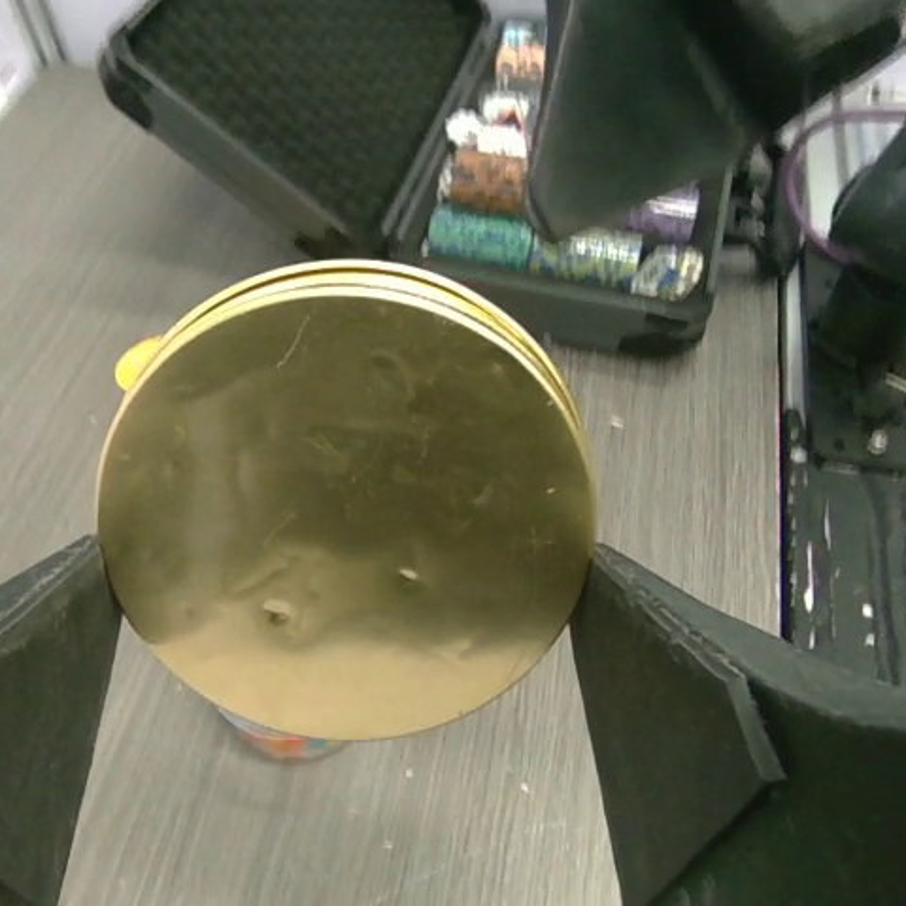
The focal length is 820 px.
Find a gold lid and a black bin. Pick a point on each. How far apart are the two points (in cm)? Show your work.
Gold lid: pixel (346, 486), depth ~ 12.7 cm
Black bin: pixel (302, 93), depth ~ 58.6 cm
Gap in the image plane ~ 27.0 cm
Depth gap = 58.6 - 12.7 = 45.9 cm
Total distance = sqrt(gap in the image plane**2 + depth gap**2) = sqrt(27.0**2 + 45.9**2) = 53.3 cm
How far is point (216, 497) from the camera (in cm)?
12.9
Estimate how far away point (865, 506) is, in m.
0.465
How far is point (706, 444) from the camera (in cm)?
50.1
